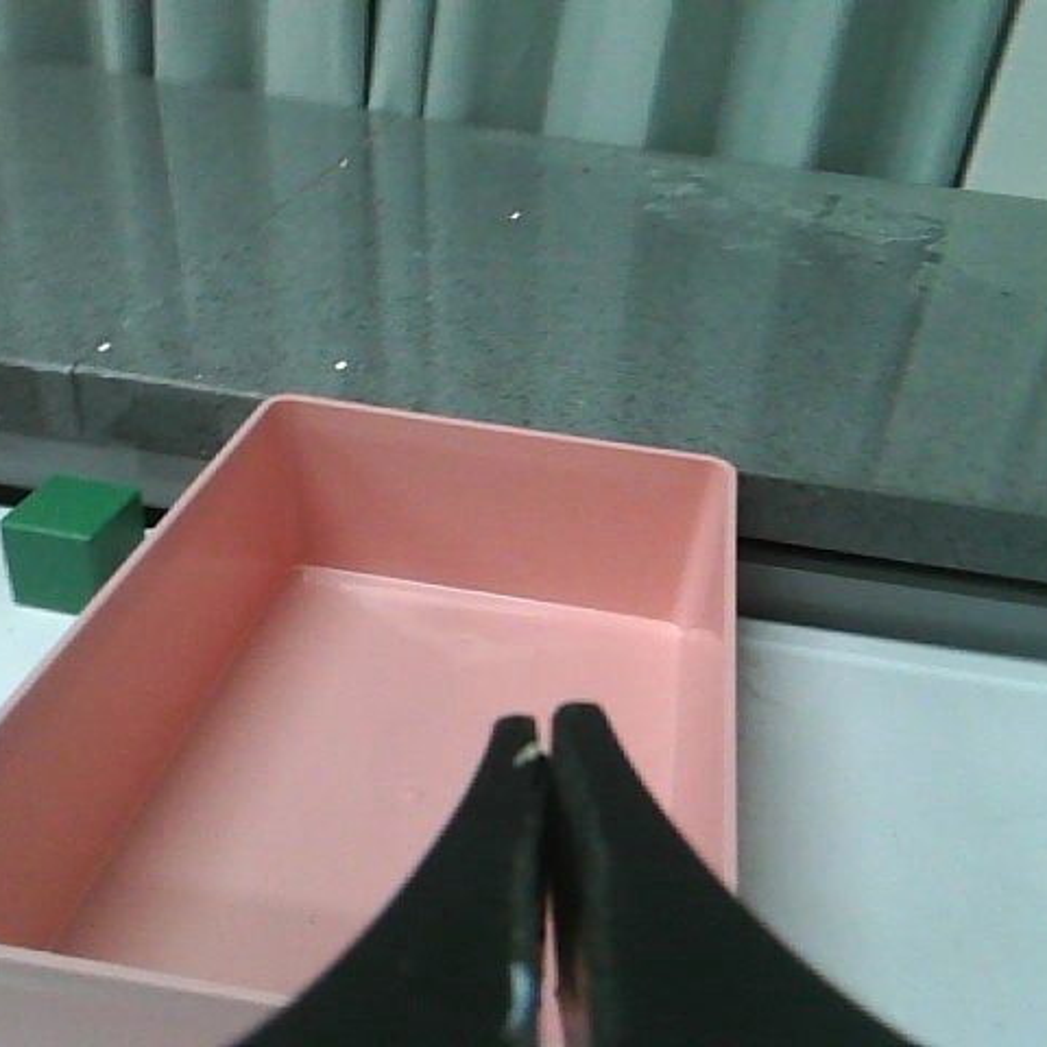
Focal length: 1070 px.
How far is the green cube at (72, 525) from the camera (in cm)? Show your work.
Physical span ≈ 6.8 cm
Endpoints: (58, 610), (80, 479)
Span in pixels = √((80 - 58)² + (610 - 479)²) = 133 px
Distance from the camera = focal length × physical span / span in pixels = 1070 × 6.8 / 133 = 54.7 cm
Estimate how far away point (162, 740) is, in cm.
45.5
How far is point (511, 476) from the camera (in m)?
0.544
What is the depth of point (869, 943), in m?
0.422
